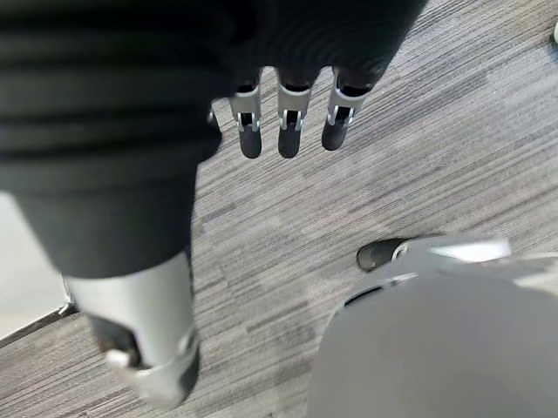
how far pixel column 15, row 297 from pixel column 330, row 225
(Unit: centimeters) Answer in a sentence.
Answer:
From pixel column 15, row 297 to pixel column 330, row 225 it is 77.2 cm.
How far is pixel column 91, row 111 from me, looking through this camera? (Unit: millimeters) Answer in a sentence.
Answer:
From the viewpoint of this photo, pixel column 91, row 111 is 44 mm away.
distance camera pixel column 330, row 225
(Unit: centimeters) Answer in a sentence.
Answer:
The distance from the camera to pixel column 330, row 225 is 55.2 cm.
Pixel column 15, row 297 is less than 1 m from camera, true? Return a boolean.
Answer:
true
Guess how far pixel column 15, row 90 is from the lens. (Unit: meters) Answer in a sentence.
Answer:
Looking through the camera, pixel column 15, row 90 is about 0.040 m away.
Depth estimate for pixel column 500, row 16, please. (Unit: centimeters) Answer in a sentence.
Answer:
Pixel column 500, row 16 sits 56.2 cm from the camera.
